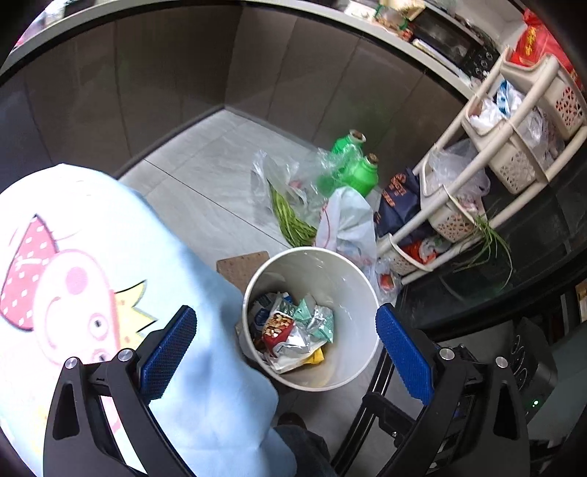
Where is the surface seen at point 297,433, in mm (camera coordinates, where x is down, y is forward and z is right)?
(302, 271, 15)

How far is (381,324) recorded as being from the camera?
4.21 inches

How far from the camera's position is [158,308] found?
14.4 cm

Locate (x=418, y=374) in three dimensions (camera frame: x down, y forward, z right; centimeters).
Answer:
(4.8, 6.4, 4.9)

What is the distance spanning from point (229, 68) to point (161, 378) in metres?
1.425

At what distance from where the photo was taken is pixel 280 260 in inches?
12.25

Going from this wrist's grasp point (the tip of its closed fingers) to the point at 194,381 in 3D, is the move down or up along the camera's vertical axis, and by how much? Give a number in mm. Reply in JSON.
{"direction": "down", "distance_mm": 60}

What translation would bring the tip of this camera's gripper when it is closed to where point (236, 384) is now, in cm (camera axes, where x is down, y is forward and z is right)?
(6.5, 0.8, -3.7)

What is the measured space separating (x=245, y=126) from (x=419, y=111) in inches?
36.98

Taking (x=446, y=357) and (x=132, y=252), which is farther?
(x=132, y=252)

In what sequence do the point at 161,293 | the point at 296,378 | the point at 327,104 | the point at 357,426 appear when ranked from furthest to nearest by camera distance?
the point at 327,104 → the point at 357,426 → the point at 296,378 → the point at 161,293

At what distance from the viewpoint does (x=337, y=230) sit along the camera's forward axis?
2.602 feet

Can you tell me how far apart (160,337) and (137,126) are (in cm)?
103.3

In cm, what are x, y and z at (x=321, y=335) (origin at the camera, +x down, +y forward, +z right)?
(15.5, 37.3, 5.8)

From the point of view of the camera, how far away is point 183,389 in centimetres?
12.3

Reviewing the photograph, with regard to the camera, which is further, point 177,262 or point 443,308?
point 443,308

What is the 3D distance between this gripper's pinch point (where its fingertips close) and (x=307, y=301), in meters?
0.276

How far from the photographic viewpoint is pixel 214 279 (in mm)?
196

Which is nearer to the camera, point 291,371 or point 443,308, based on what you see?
point 291,371

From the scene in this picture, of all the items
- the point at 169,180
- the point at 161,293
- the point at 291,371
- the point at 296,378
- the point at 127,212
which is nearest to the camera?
the point at 161,293

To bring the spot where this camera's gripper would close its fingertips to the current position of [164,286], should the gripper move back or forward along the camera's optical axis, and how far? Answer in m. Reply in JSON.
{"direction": "forward", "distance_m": 0.023}

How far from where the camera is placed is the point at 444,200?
0.522 metres

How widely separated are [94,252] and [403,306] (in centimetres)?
98.8

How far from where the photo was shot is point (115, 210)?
0.550 ft

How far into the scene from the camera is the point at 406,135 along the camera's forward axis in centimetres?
87.0

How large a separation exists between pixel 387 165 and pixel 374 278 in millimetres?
624
